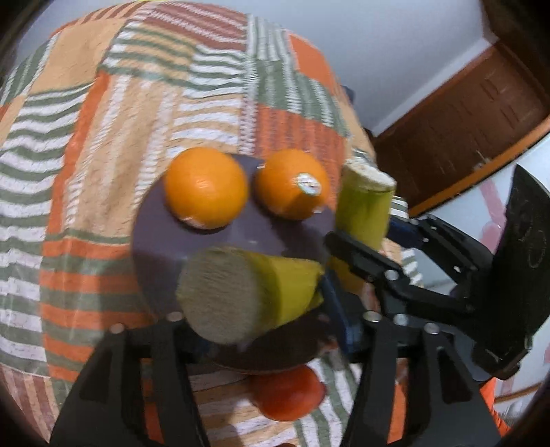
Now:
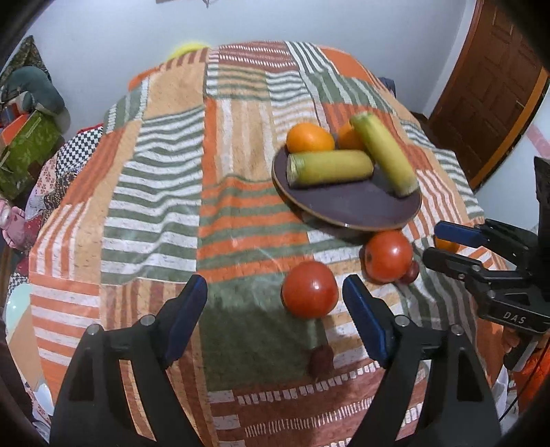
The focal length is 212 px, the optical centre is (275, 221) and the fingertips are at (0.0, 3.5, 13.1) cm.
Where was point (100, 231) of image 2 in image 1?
out of view
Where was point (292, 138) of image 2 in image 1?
[173, 182]
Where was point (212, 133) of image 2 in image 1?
[83, 132]
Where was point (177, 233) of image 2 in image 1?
[20, 310]
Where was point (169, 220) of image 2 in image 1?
[9, 290]
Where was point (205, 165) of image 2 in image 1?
[56, 193]
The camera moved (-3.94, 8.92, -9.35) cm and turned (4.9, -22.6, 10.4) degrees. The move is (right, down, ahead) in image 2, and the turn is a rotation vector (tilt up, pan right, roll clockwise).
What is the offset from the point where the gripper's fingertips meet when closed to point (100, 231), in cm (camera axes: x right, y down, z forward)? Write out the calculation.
Match in image 1: out of view, so can't triangulate
Depth ~ 16.7 cm
Right of the camera ~ -18.6 cm
Down from the camera ~ 1.1 cm
Offset = (right, down, depth) - fingertips = (-18.6, 1.1, 16.7) - (0.0, 3.5, 13.1) = (-18.6, -2.4, 3.6) cm
Would the fingertips close on that exact spot? no
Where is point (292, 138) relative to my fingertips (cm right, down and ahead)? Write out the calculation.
Match in image 1: (173, 182)
Lens distortion: small
With the camera's turn undone = (173, 182) rotated by (-4.9, 22.6, -10.4) degrees = (261, 213)
Disparity in y = 213 - 138 = 75 px
Pixels from centre = 213 - 221 = -8 px
Depth = (focal length * move down - pixels from centre * move ahead) / disparity = (212 * 8.92 - (-8) * (-9.35)) / 75 = (1891.04 - 74.8) / 75 = 1816.24 / 75 = 24.2 cm
Right of the camera ~ 2.0 cm
Down from the camera ~ -10.2 cm
Offset = (right, down, depth) - fingertips = (2.0, -10.2, 24.2) - (0.0, 3.5, 13.1) = (2.0, -13.7, 11.1) cm
Would the fingertips close on that exact spot? no
